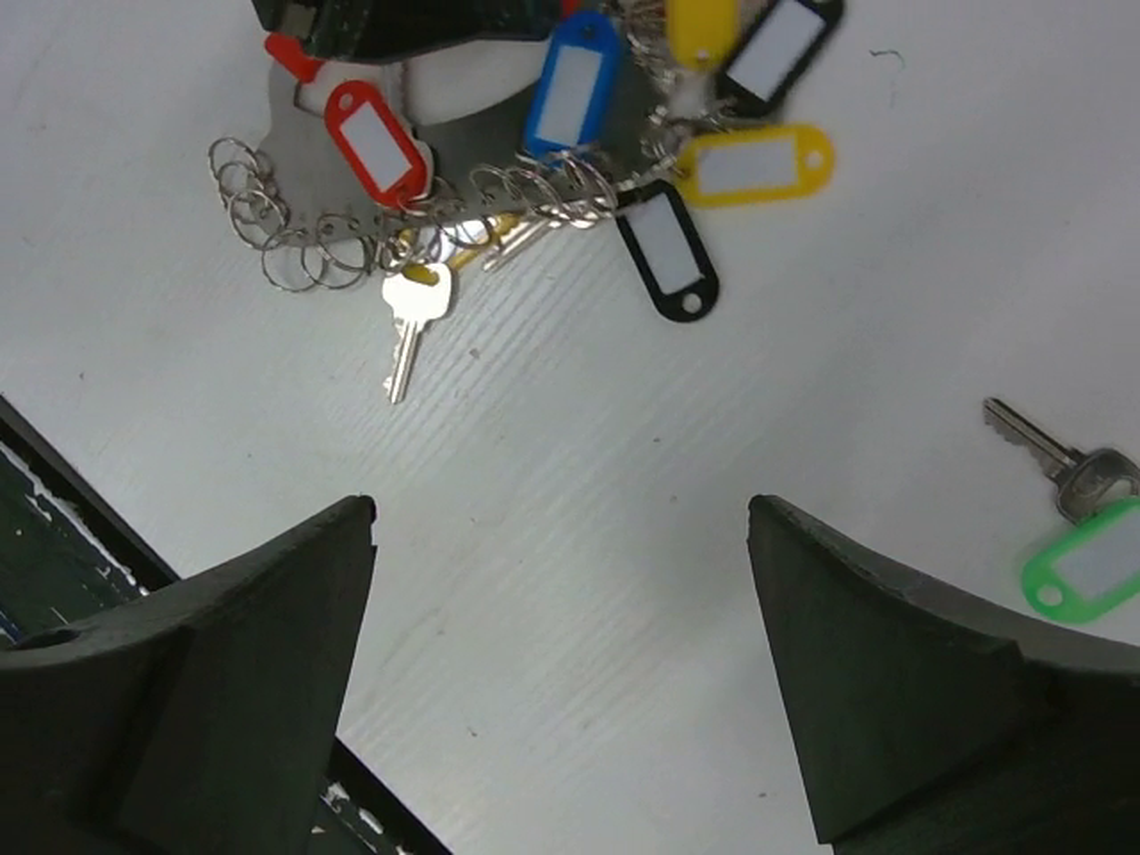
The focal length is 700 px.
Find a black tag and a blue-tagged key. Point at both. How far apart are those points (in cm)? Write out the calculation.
Black tag: at (654, 223), depth ≈ 22.5 cm
Blue-tagged key: at (576, 84), depth ≈ 21.9 cm
Offset across the image ≈ 4.9 cm
Depth offset = 22.5 − 21.9 = 0.6 cm
Straight-line distance = √(offset across the image² + depth offset²) = √(4.9² + 0.6²) = 4.9 cm
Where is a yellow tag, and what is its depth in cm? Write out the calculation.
Pixel: (766, 164)
Edges: (681, 172), (834, 158)
Apparent span = √((834 − 681)² + (172 − 158)²) = 154 px
Real span ≈ 4.7 cm
Distance from the camera = focal length × real span / apparent span = 700 × 4.7 / 154 = 21.4 cm
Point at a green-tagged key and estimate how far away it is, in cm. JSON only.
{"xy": [1087, 574], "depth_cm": 20.0}
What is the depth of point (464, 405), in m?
0.24
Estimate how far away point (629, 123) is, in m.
0.22
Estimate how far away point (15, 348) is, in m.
0.28
